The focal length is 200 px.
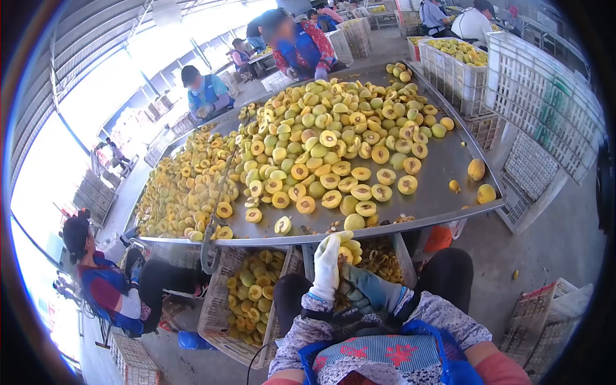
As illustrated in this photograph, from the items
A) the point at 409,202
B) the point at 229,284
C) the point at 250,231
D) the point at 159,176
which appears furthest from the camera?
the point at 159,176

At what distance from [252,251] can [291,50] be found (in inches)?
50.85

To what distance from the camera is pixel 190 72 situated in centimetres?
121.9

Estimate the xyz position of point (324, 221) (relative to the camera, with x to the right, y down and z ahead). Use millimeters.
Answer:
(40, 108, 586)

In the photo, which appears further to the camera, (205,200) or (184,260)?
(184,260)

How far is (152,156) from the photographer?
1.67m

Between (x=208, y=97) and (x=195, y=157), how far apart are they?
0.70m

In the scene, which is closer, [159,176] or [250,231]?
[250,231]

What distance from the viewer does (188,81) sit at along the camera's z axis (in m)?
1.23

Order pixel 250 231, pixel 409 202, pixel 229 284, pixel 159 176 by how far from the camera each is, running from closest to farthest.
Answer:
pixel 409 202 < pixel 250 231 < pixel 229 284 < pixel 159 176

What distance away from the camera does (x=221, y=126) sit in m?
1.32

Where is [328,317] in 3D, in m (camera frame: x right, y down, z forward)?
(0.037, 0.279, 0.348)

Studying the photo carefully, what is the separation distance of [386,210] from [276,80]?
6.229 feet

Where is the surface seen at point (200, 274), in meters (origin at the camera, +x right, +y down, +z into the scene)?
(-0.647, 0.525, 0.940)

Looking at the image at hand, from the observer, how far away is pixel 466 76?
537 millimetres

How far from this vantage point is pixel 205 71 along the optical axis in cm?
685.8

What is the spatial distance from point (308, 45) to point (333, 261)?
4.170ft

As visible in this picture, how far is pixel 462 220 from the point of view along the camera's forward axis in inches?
20.11

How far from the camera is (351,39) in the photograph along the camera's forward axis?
173.0 cm

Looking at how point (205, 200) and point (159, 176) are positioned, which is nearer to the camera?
point (205, 200)

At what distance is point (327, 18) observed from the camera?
1.81 metres

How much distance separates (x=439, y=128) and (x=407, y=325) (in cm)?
63.2

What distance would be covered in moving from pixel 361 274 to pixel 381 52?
2.43m
